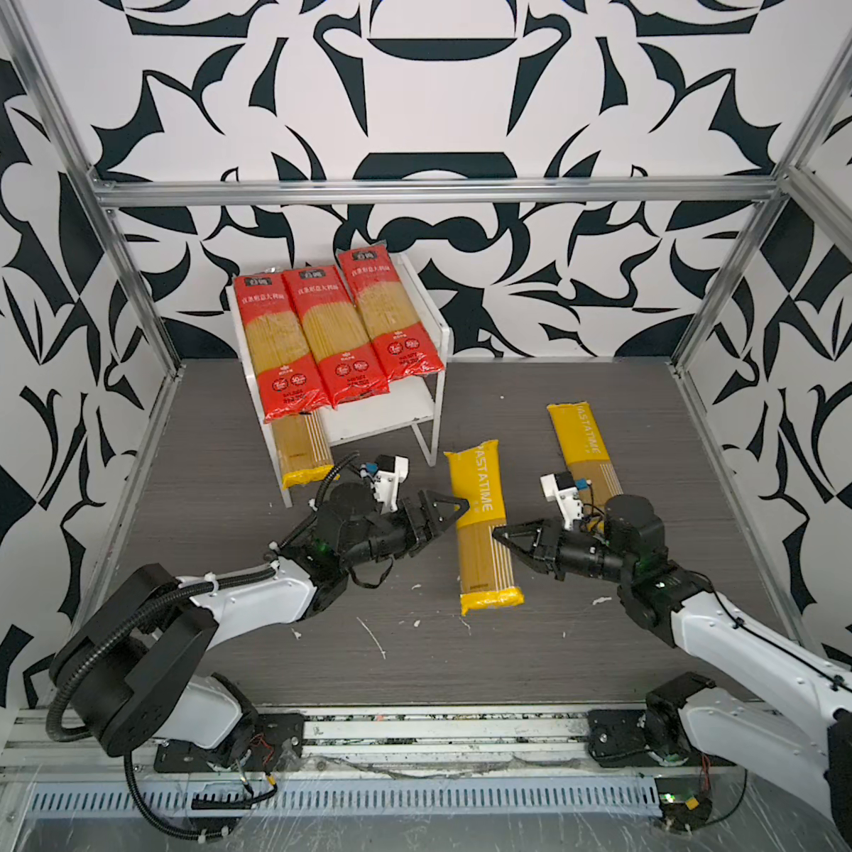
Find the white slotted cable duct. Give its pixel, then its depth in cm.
(352, 793), 72.1 cm
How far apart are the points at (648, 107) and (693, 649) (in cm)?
81.0
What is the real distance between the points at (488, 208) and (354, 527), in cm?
67.5
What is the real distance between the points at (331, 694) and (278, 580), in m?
0.314
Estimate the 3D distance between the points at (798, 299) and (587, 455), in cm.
44.5
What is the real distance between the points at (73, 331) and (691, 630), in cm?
102.0
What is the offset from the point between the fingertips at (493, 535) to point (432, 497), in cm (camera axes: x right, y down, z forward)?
-9.2, -6.3, -4.4
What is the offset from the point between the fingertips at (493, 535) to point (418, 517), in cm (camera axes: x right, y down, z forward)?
-11.2, -3.8, -5.9
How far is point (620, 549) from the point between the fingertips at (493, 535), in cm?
18.5
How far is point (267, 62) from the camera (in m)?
0.815
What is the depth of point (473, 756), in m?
0.745
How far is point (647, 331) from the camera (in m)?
1.235
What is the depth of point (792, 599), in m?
0.940
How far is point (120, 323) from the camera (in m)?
1.079
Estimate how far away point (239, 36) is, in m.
0.783
